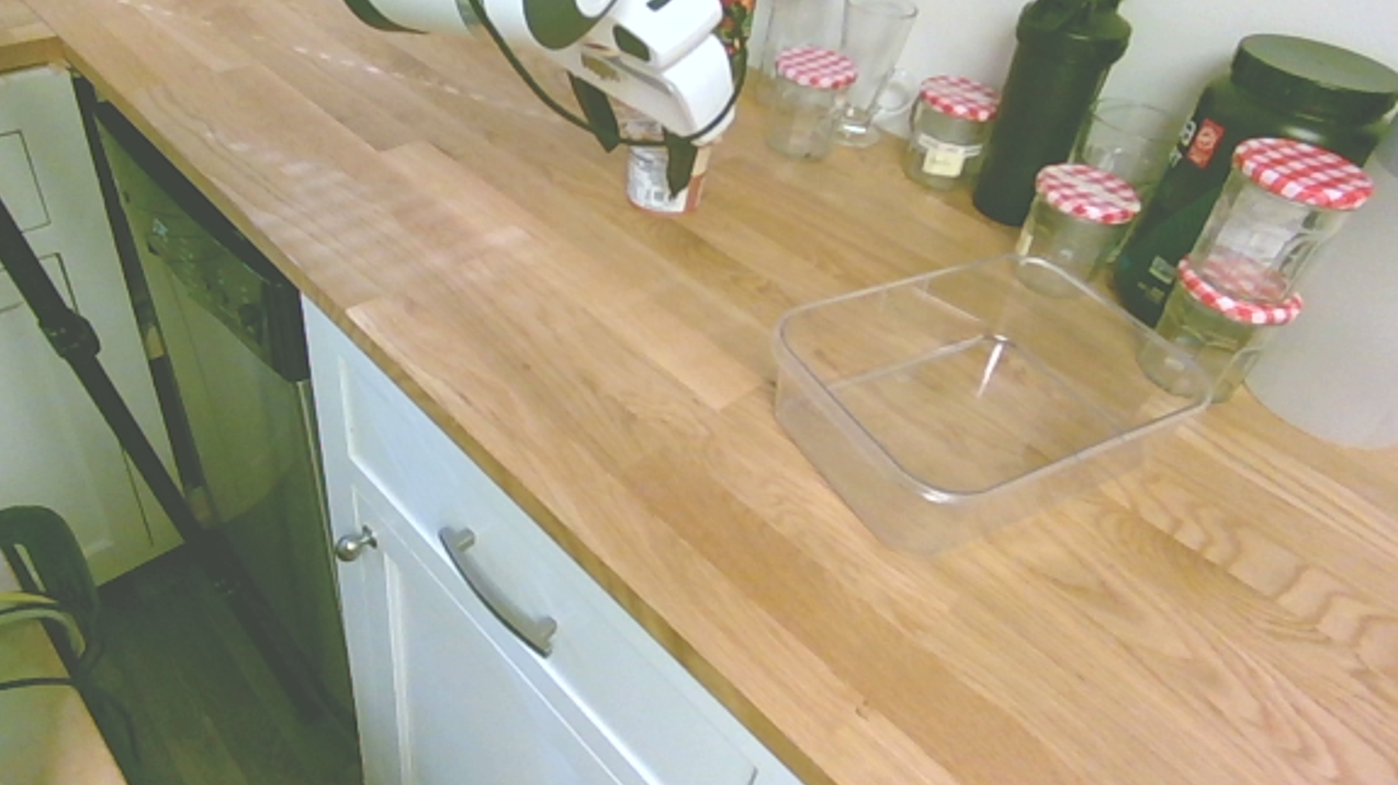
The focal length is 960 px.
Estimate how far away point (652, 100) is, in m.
0.705
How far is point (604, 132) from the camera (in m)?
0.828
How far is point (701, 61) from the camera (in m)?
0.653
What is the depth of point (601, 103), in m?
0.805
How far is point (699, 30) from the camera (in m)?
0.637
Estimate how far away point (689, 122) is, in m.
0.685
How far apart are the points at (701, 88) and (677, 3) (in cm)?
5.9
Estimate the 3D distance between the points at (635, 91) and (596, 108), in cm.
9.5
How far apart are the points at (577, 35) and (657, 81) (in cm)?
13.1
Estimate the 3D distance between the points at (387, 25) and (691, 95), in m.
0.205
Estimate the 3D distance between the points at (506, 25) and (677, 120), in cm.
18.3
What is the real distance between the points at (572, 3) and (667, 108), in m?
0.168
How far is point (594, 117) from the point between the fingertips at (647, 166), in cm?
6.2
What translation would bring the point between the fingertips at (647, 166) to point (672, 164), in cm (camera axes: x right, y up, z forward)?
1.8, -0.7, -6.3
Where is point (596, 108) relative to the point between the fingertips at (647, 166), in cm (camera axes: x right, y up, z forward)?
-4.4, 4.5, -2.5
